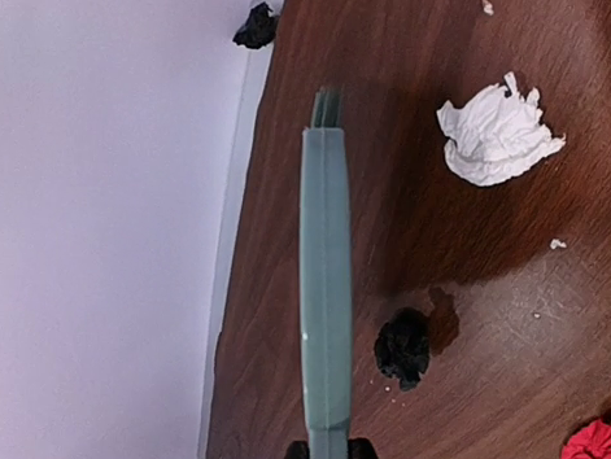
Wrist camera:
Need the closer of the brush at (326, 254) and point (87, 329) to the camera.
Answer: Between the brush at (326, 254) and point (87, 329), the one more in the foreground is the brush at (326, 254).
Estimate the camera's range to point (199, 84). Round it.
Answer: Point (199, 84) is at a depth of 9 inches.
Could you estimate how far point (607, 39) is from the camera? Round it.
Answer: From the viewpoint of this photo, point (607, 39) is 4 inches away.
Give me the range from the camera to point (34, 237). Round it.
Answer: Point (34, 237) is at a depth of 9 inches.
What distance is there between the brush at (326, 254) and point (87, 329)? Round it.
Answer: In the real scene, the brush at (326, 254) and point (87, 329) are separated by 12 inches, point to point.
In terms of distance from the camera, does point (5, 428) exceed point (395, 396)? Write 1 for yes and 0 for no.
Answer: 1
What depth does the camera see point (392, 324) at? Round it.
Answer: The range from the camera to point (392, 324) is 8 inches.
